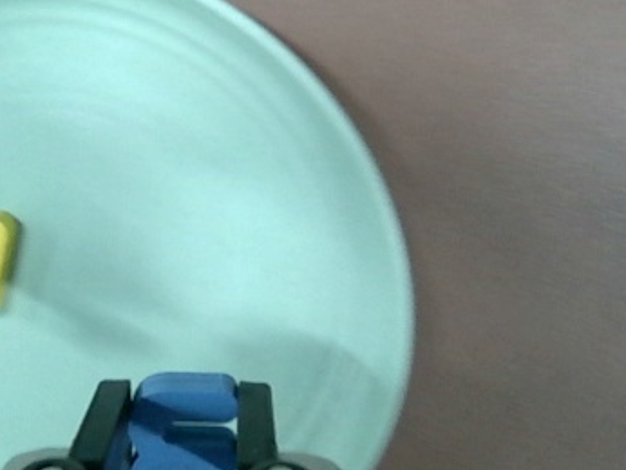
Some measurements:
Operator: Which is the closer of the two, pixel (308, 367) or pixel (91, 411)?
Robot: Pixel (91, 411) sits closer.
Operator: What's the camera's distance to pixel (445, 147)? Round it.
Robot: 20 cm, roughly.
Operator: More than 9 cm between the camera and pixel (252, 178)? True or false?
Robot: True.
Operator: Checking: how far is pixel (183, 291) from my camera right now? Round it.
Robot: Roughly 20 cm from the viewpoint.
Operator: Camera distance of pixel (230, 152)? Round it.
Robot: Roughly 19 cm.
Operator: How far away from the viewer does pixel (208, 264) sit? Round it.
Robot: Approximately 20 cm.
